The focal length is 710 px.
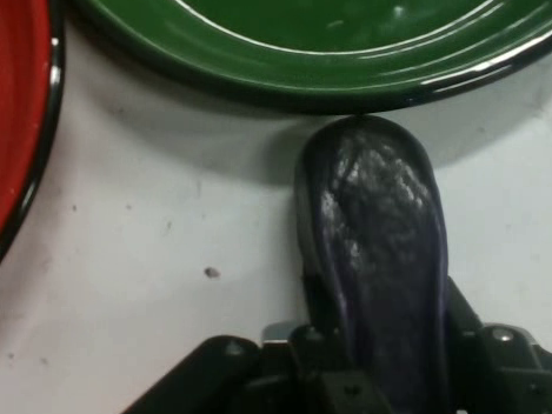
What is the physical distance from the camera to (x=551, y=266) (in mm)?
219

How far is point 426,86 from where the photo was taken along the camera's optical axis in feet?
0.660

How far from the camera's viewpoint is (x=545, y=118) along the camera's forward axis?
0.762 feet

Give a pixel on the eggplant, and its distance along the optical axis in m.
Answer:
(377, 222), 0.168 m

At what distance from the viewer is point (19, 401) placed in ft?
0.721

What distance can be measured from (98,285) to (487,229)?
0.407ft

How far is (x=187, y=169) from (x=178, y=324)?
51 millimetres

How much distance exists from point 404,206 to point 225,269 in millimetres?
77

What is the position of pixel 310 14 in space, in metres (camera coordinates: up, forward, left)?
(0.065, 0.239, -0.012)

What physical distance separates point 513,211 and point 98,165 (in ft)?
0.446

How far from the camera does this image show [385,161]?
17.6cm

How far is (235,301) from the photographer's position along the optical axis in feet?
0.735

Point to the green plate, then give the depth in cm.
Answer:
(353, 11), 23.8 cm

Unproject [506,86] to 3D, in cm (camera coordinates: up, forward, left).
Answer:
(4.0, 23.7, -7.6)

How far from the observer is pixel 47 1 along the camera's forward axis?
0.213 m

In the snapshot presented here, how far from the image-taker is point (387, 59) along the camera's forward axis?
9.02 inches
